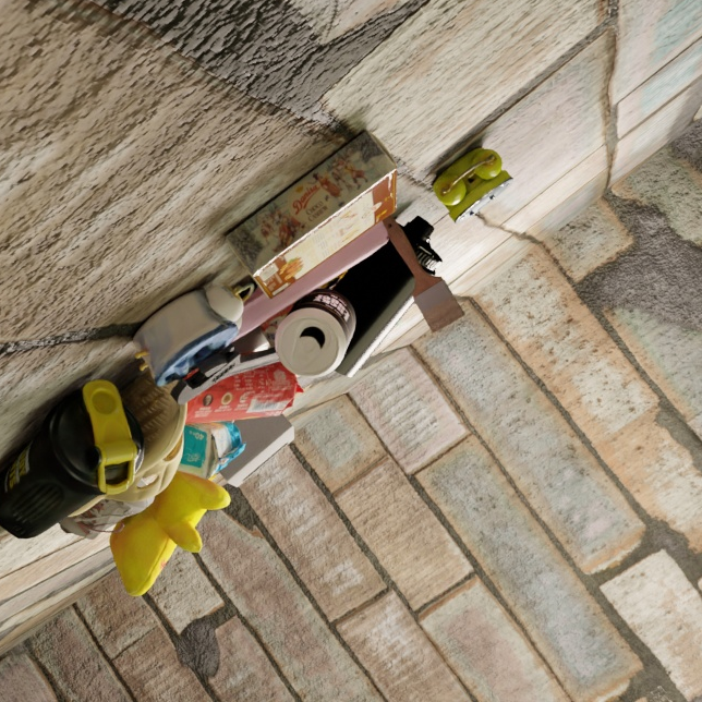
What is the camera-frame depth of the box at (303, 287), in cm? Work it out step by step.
Edge pixels: (240, 320), (387, 230)
Actual span across the view: about 17.9 cm
Span in the image = sqrt((387 - 240)^2 + (320 - 230)^2) = 172 px
Focal length: about 1000 px
Distance = focal length * actual span / span in the image = 1000 * 17.9 / 172 = 104.1 cm
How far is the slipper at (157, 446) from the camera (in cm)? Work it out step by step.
Edge pixels: (145, 374), (125, 502)
Actual span across the view: about 13.5 cm
Span in the image = sqrt((145 - 125)^2 + (502 - 374)^2) = 130 px
Distance = focal length * actual span / span in the image = 1000 * 13.5 / 130 = 103.8 cm
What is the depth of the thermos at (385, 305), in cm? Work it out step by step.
Edge pixels: (434, 249), (336, 372)
Actual span across the view: about 18.8 cm
Span in the image = sqrt((434 - 336)^2 + (372 - 249)^2) = 157 px
Distance = focal length * actual span / span in the image = 1000 * 18.8 / 157 = 119.7 cm
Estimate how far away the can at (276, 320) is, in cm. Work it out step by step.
Edge pixels: (309, 293), (269, 344)
Actual span across the view: about 7.4 cm
Span in the image = sqrt((309 - 269)^2 + (344 - 293)^2) = 65 px
Distance = focal length * actual span / span in the image = 1000 * 7.4 / 65 = 113.8 cm
